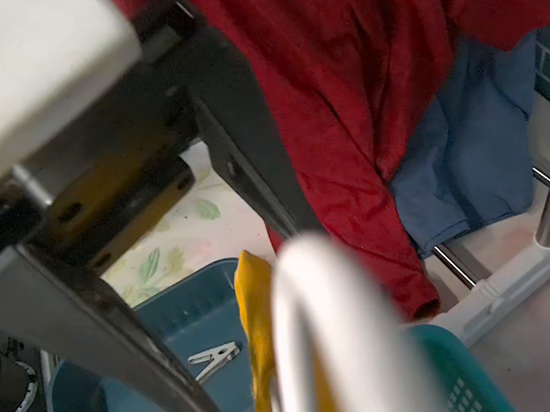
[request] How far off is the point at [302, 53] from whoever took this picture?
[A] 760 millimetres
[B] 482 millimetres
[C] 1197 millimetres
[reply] B
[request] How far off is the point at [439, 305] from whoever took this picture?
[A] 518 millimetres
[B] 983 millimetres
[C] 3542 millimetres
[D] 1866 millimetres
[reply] A
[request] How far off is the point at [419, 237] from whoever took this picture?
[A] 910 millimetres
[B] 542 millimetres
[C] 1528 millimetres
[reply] B
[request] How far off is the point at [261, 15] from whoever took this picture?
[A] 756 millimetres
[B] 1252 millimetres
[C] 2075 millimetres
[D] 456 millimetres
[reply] D
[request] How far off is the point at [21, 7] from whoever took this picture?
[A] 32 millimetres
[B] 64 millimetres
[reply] B
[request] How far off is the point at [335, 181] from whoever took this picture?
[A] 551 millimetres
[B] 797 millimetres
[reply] A
